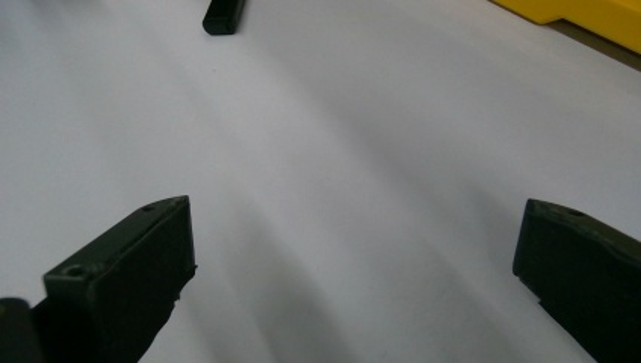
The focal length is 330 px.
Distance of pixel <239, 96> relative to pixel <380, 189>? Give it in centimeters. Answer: 8.7 cm
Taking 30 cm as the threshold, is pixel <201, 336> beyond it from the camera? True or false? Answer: False
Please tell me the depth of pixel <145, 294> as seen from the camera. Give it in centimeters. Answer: 6.5 cm
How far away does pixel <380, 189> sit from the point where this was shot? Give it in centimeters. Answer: 13.5 cm
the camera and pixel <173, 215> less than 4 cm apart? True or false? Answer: False
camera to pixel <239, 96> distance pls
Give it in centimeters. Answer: 16.8 cm
